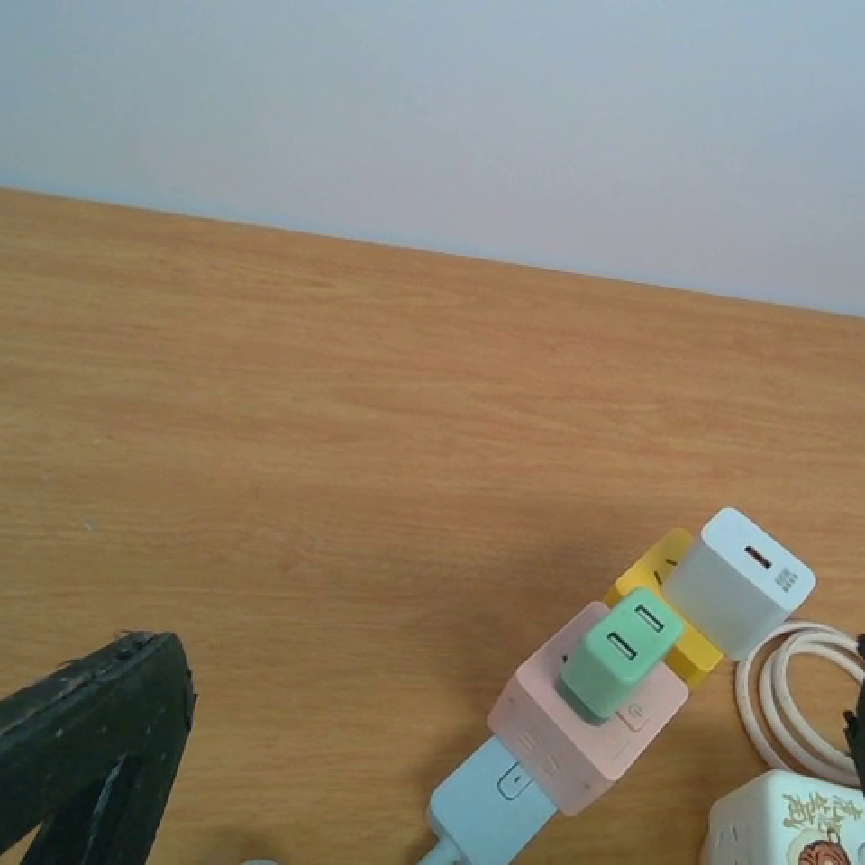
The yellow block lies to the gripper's right.
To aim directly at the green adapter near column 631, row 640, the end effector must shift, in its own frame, down.
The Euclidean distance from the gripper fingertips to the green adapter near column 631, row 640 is 7.3 inches.
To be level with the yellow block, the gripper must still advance 6.9 inches.
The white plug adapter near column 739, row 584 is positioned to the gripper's right.
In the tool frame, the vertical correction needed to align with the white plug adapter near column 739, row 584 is 4.7 inches down.
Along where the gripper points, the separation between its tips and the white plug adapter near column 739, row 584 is 6.7 inches.
